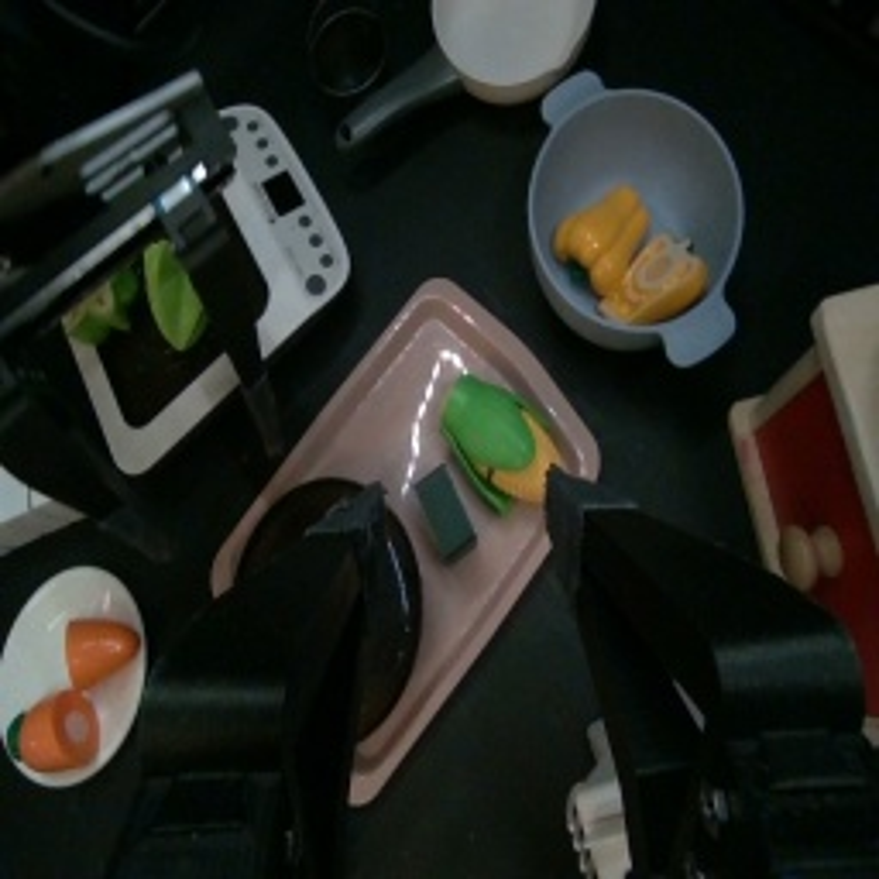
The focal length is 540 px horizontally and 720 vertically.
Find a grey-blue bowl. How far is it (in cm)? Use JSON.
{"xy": [602, 139], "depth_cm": 34.2}
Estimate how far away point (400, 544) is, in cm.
31.1
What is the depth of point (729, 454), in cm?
33.2
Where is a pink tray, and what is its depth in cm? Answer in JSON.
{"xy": [382, 427], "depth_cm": 36.4}
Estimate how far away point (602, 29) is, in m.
0.418
